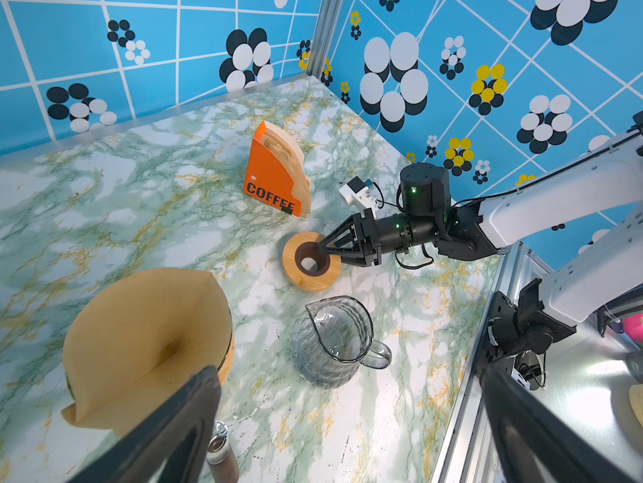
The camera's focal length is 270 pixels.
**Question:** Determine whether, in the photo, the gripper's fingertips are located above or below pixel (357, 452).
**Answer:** above

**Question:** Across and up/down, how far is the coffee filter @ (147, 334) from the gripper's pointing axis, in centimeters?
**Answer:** 16.1 centimetres to the left and 8.4 centimetres down

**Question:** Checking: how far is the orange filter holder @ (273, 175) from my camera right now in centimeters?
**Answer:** 44.9 centimetres

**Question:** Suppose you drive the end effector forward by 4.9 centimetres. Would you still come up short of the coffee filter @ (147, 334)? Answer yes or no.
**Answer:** yes

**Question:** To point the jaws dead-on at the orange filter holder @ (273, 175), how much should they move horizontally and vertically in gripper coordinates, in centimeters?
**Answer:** 12.2 centimetres to the left and 4.7 centimetres down

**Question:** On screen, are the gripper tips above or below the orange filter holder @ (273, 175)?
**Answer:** below

